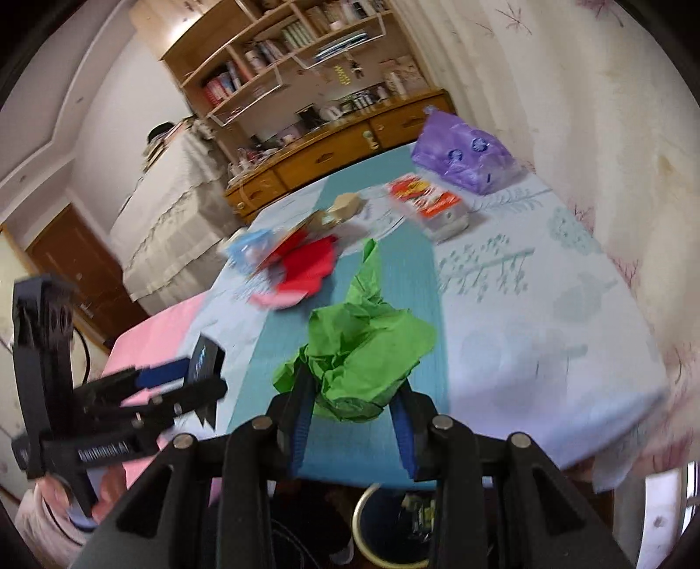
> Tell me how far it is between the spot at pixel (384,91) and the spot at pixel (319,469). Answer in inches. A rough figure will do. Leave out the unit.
62
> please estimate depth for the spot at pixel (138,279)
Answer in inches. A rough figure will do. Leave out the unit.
66
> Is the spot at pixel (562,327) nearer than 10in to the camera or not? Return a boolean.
True
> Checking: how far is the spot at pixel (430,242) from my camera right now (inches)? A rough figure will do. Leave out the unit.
12
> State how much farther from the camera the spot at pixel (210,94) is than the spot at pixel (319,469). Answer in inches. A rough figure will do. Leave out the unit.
35
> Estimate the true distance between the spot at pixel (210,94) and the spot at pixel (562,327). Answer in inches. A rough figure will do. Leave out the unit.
72
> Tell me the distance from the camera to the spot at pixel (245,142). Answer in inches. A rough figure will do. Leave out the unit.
52
